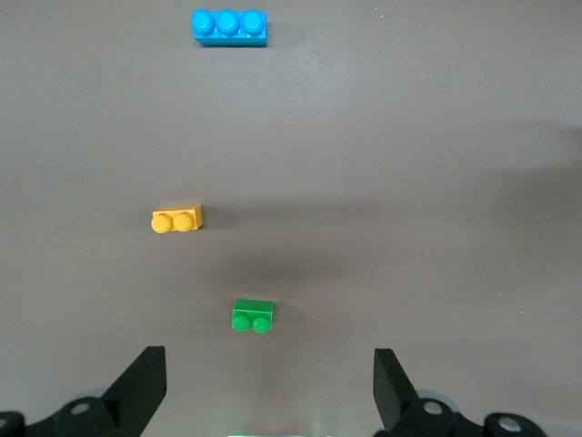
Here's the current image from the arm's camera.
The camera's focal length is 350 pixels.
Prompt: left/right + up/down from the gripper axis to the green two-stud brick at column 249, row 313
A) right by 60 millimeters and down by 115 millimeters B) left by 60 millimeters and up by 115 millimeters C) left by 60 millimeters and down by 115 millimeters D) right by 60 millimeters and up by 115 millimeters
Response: C

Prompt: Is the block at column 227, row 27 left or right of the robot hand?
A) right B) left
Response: B

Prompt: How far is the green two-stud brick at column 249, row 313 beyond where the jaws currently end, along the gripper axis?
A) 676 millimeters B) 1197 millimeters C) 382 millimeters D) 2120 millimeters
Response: C

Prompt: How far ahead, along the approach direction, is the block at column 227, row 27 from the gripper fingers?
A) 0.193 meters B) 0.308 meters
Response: B

